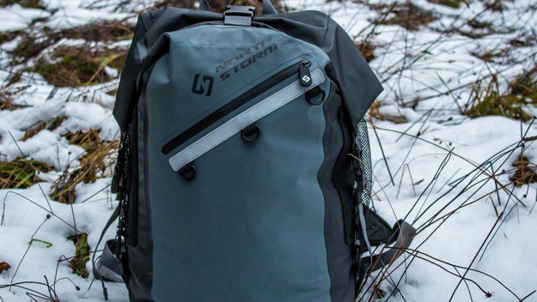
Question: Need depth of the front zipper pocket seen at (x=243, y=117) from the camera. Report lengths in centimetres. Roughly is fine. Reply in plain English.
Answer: The front zipper pocket seen at (x=243, y=117) has a depth from the camera of 83 centimeters.

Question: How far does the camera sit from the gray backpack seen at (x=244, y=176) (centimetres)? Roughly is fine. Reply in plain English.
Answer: In camera coordinates, the gray backpack seen at (x=244, y=176) has a depth of 82 centimeters.

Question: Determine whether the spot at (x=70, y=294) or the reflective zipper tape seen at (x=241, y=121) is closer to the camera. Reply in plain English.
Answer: In the depth comparison of the spot at (x=70, y=294) and the reflective zipper tape seen at (x=241, y=121), the closer one is the reflective zipper tape seen at (x=241, y=121).

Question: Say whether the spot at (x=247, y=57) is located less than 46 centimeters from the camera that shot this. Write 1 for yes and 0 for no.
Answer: 0

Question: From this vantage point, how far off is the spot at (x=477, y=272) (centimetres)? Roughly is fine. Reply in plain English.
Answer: The distance from the camera to the spot at (x=477, y=272) is 98 centimeters.

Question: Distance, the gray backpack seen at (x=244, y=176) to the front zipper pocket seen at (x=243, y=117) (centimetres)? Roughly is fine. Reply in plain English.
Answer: A straight line from the gray backpack seen at (x=244, y=176) to the front zipper pocket seen at (x=243, y=117) would be 8 centimeters long.

